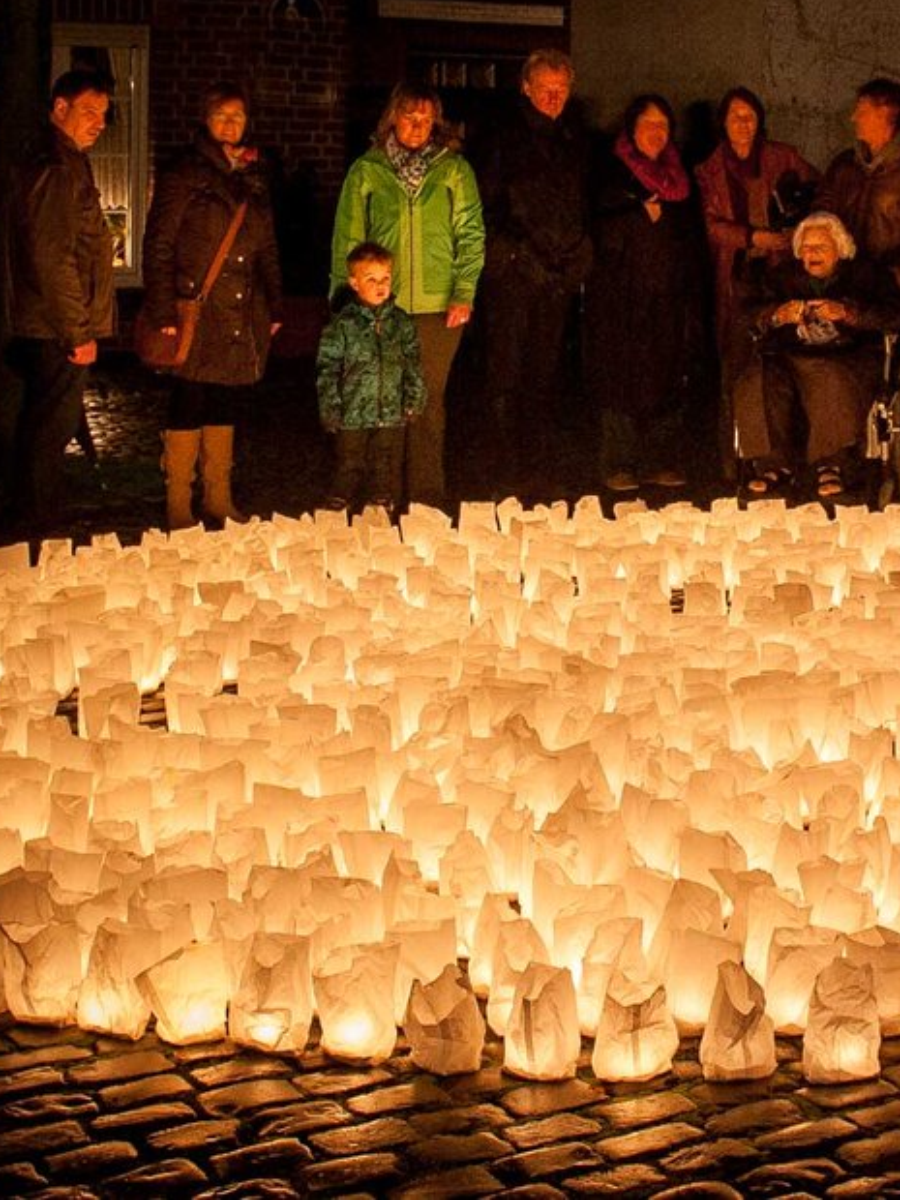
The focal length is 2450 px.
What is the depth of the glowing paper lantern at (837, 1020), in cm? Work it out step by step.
Edges: (840, 956), (840, 1084)
Real size ≈ 24.2 cm
Apparent size = 1084 − 956 = 128 px
Distance from the camera = focal length × real size ÷ apparent size = 2450 × 24.2 ÷ 128 = 463.2 cm
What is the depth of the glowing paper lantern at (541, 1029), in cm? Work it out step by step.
Edges: (541, 964), (541, 1081)
Real size ≈ 22.1 cm
Apparent size = 1081 − 964 = 117 px
Distance from the camera = focal length × real size ÷ apparent size = 2450 × 22.1 ÷ 117 = 462.8 cm
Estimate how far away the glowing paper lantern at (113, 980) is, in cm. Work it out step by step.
Edges: (130, 924), (109, 1035)
Real size ≈ 22.3 cm
Apparent size = √((130 − 109)² + (1035 − 924)²) = 113 px
Distance from the camera = focal length × real size ÷ apparent size = 2450 × 22.3 ÷ 113 = 483.5 cm
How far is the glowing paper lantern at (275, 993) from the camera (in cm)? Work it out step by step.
Edges: (270, 933), (270, 1053)
Real size ≈ 23.2 cm
Apparent size = 1053 − 933 = 120 px
Distance from the camera = focal length × real size ÷ apparent size = 2450 × 23.2 ÷ 120 = 473.7 cm
